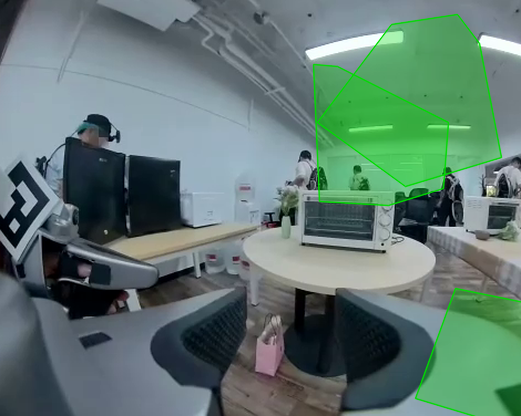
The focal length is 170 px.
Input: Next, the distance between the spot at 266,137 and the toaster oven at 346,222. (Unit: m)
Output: 3.10 meters
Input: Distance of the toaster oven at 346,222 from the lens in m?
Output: 0.73 meters
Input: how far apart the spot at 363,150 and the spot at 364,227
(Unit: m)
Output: 5.66 meters
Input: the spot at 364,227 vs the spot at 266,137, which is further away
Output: the spot at 266,137
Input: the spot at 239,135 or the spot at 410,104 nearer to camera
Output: the spot at 239,135
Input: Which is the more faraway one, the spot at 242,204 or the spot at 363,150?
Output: the spot at 363,150
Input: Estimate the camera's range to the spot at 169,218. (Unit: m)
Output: 1.23 meters
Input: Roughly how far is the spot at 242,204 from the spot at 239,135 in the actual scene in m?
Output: 1.21 meters
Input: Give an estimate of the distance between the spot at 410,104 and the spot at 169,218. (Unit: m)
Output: 6.71 meters
